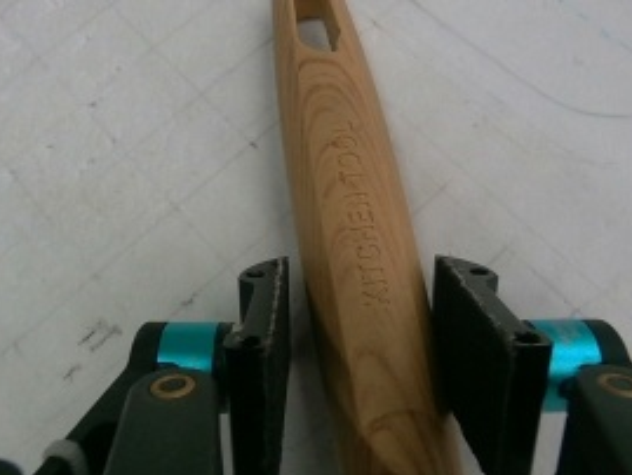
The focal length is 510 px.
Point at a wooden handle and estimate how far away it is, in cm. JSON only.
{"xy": [398, 445], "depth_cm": 7.8}
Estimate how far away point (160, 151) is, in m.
0.122
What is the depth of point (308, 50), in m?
0.100
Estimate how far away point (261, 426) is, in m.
0.068
